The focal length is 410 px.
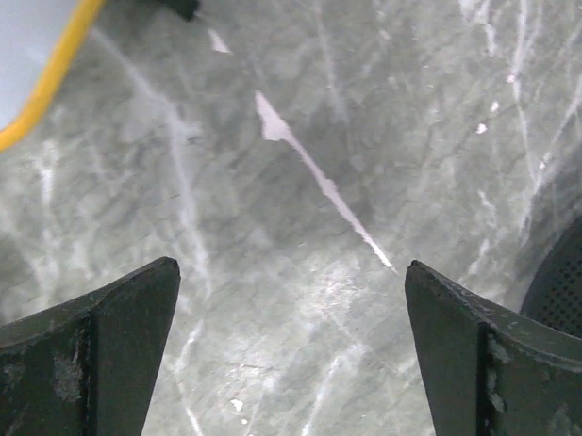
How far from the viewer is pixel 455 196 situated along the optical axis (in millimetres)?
183

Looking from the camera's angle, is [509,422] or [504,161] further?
[504,161]

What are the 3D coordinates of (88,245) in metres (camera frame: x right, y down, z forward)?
(-0.087, 0.012, 0.177)

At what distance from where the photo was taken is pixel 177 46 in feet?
0.53

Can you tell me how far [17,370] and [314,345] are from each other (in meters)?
0.14

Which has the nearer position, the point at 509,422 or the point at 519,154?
the point at 509,422

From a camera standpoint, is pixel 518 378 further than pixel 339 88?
No

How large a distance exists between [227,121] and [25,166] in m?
0.08

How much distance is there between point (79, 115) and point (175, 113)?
37 mm

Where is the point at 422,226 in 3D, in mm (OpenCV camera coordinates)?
(61, 4, 186)

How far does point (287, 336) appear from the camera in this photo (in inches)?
7.66

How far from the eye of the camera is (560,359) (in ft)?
0.19

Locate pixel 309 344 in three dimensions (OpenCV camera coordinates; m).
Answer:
(0.009, 0.061, 0.196)

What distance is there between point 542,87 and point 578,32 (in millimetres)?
26

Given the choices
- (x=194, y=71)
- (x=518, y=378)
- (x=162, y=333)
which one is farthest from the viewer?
(x=194, y=71)

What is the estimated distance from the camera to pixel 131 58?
0.16 m

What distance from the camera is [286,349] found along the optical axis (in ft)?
0.64

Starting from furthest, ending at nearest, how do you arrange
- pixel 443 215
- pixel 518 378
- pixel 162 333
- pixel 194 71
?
1. pixel 443 215
2. pixel 194 71
3. pixel 162 333
4. pixel 518 378

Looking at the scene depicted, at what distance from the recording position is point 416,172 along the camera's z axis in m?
0.18

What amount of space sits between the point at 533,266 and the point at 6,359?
0.687 feet

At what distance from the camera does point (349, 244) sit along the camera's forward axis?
185 mm

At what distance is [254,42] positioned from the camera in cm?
16.2
